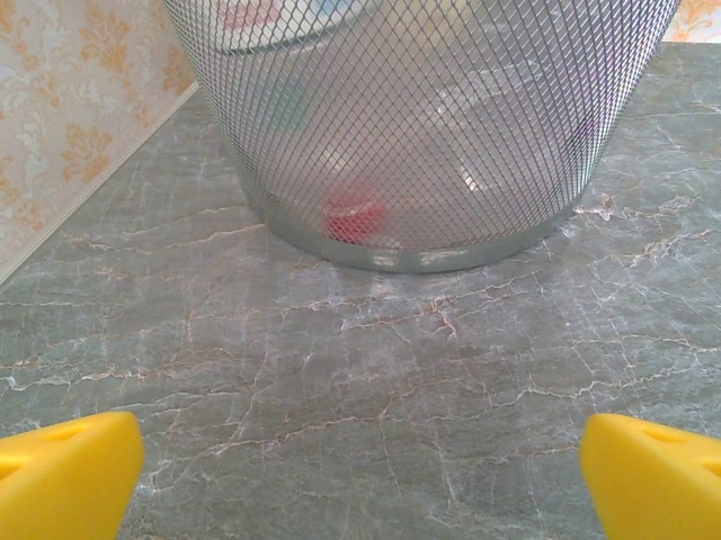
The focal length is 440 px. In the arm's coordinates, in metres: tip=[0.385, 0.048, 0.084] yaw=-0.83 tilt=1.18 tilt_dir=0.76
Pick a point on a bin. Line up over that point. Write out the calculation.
Bin: pixel (428, 135)
Where the gripper would land: (371, 518)
Offset right in the picture: about 0.024 m
Offset up in the picture: about 0.102 m
Picture right, in the arm's axes = (cos(yaw), sin(yaw)) = (cos(-0.83), sin(-0.83)) = (0.675, -0.738)
Picture up, in the arm's axes = (-sin(yaw), cos(yaw)) = (0.738, 0.675)
Move = offset right * picture right + offset up * picture up = 0.024 * (0.675, -0.738) + 0.102 * (0.738, 0.675) = (0.091, 0.051) m
Target = tip + move = (0.385, 0.048) + (0.091, 0.051) = (0.476, 0.099) m
Length of the move = sqrt(0.091^2 + 0.051^2) = 0.104 m
Lined up already (within 0.02 m)? 0.104 >= 0.02, so no
